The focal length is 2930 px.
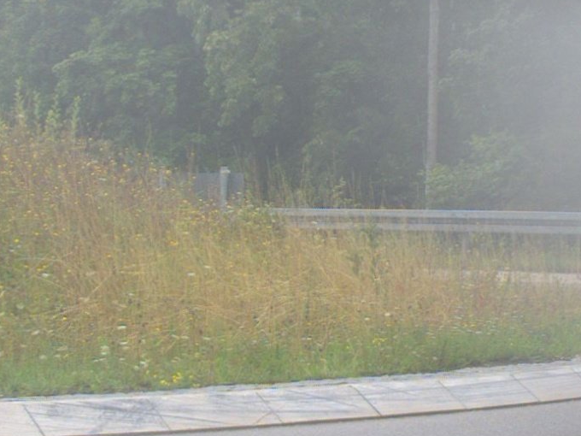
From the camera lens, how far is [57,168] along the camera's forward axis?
51.4ft

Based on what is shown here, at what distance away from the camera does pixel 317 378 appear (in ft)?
54.3

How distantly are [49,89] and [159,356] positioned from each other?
5.06 feet

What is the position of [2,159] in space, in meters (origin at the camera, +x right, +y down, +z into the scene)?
(-1.54, -0.31, 15.63)

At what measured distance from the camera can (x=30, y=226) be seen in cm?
1573

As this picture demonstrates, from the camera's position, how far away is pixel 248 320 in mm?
17668

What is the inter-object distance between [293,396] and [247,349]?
2405mm

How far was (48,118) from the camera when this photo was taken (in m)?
15.7

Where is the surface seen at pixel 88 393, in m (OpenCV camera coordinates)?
(-1.07, 0.93, 15.57)

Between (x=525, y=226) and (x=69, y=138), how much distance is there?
5.04m

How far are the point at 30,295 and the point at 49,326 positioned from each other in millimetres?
195

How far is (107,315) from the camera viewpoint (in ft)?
51.7

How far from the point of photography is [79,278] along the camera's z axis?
15.6 metres

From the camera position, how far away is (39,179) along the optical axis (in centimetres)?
1564

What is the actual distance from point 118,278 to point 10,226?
651mm

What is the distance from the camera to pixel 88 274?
620 inches

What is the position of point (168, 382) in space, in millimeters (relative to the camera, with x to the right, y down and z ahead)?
(-660, 885, 15857)
